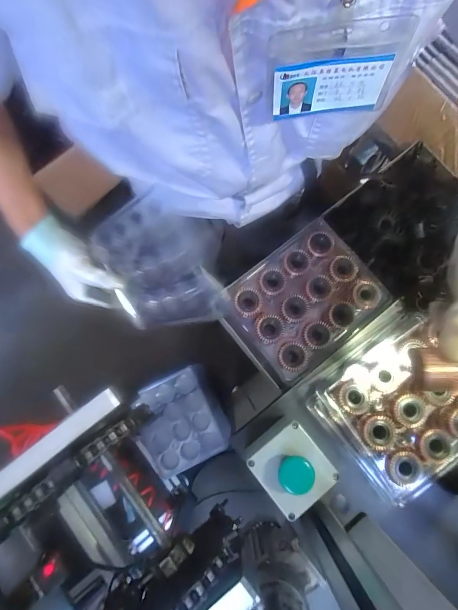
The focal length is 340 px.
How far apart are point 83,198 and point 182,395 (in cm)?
50.3

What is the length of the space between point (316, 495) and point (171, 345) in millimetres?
1295

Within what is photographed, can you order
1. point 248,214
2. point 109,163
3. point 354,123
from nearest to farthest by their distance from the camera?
point 354,123 < point 109,163 < point 248,214

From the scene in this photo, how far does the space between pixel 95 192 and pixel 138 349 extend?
0.926m

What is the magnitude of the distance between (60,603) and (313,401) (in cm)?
50.9

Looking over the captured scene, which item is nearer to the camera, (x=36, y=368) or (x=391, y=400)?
(x=391, y=400)

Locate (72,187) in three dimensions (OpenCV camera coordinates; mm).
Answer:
(-355, -267, 783)

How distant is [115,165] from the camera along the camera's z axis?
1.288ft

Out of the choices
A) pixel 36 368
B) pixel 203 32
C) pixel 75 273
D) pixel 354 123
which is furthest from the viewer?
pixel 36 368

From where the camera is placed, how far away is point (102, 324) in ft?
5.178

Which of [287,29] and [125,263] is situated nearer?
[287,29]

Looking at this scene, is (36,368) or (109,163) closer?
(109,163)

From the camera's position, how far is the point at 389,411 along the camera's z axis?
0.406 meters

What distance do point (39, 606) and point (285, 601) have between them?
372 mm

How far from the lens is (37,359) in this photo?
1435 mm

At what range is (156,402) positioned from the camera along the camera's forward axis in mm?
759

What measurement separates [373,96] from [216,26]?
141 millimetres

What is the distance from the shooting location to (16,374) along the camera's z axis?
4.537ft

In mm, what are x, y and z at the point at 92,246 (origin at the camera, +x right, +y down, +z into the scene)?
(-191, -82, 485)

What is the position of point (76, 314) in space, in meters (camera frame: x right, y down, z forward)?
(-0.674, 0.043, 1.523)

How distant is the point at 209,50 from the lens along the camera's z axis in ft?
0.799

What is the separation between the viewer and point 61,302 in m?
1.497

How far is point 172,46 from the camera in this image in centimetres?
23.0
